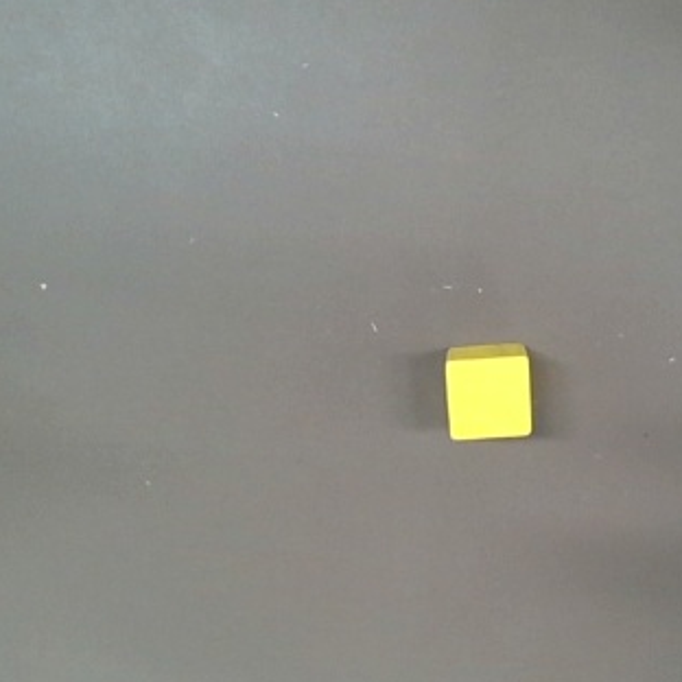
The true width of the yellow block at (486, 379) is 2 in.
Seen from the camera, the yellow block at (486, 379) lies at a depth of 20 in.
